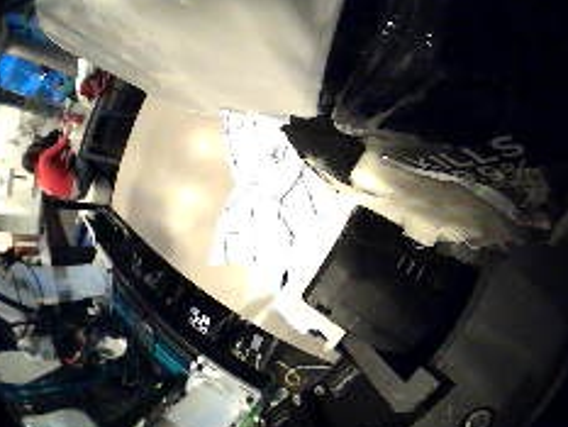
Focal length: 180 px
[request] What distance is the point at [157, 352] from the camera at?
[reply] That's 12.5 inches.
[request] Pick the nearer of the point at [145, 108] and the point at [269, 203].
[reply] Pretty sure it's the point at [269, 203].
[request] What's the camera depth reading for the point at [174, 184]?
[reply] Roughly 14.8 inches.
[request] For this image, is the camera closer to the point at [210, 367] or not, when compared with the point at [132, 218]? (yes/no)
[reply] Yes.
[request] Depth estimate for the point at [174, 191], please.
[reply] Maybe 14.7 inches.
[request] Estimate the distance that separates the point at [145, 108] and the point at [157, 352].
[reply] I'd say 28.2 inches.
